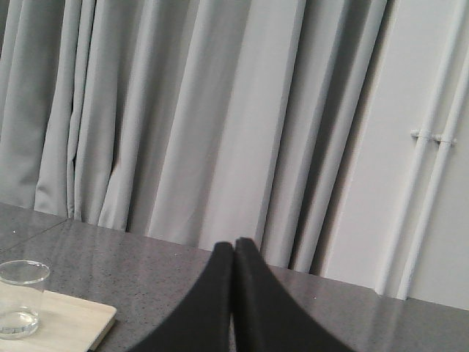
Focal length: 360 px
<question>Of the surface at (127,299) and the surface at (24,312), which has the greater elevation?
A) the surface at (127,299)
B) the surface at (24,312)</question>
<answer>B)</answer>
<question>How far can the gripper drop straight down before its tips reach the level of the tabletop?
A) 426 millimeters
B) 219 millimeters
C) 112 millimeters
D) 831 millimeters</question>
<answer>B)</answer>
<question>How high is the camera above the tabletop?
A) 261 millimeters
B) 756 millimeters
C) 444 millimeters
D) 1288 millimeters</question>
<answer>A)</answer>
